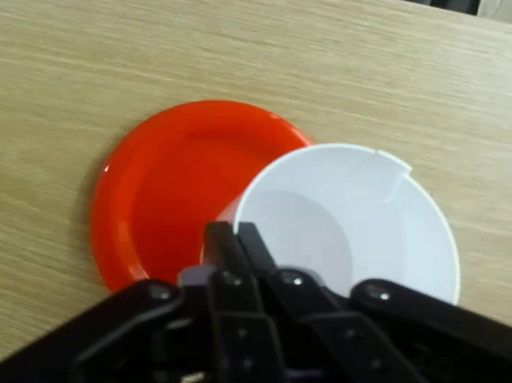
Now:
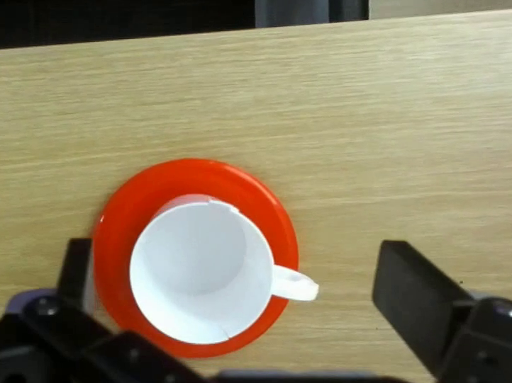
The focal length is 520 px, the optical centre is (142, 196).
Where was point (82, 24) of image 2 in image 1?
hidden
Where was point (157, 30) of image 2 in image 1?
hidden
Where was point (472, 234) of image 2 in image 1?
out of view
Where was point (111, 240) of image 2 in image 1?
[130, 170]
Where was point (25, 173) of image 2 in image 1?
[57, 68]
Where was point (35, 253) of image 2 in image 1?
[35, 162]
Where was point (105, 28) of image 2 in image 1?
hidden
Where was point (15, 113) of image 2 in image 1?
[71, 1]
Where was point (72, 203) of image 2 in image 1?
[98, 118]
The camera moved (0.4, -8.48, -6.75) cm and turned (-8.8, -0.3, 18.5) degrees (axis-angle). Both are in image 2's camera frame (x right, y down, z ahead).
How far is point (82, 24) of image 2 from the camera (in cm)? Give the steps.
Match in image 1: hidden, so can't triangulate
Estimated depth: about 108.4 cm
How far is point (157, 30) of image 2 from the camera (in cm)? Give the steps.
Match in image 1: hidden, so can't triangulate
Estimated depth: about 107.6 cm
